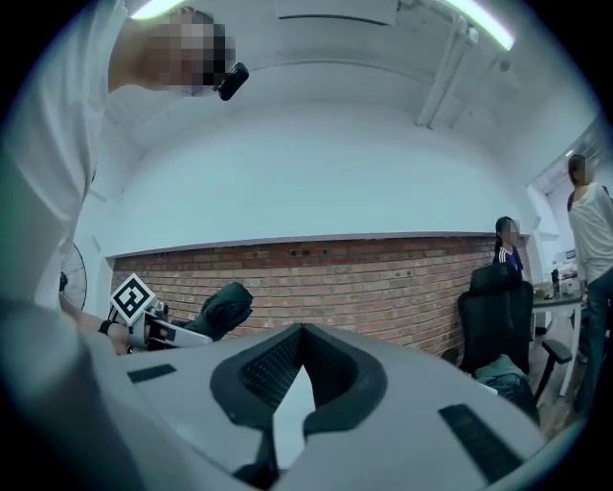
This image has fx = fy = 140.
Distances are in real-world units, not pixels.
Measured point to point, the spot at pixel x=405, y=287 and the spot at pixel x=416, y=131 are one thousand five hundred twenty-two millimetres apart.
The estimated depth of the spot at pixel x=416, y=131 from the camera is one thousand twenty-one millimetres.
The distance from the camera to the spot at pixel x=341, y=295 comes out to seven hundred sixty-four millimetres.
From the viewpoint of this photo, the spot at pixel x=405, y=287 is seven hundred fifty-two millimetres away.
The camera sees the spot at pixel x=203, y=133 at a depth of one thousand one hundred fifty-seven millimetres.
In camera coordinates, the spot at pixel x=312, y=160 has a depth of nine hundred seven millimetres.
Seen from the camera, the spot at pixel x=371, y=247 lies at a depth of eight hundred thirty-eight millimetres.
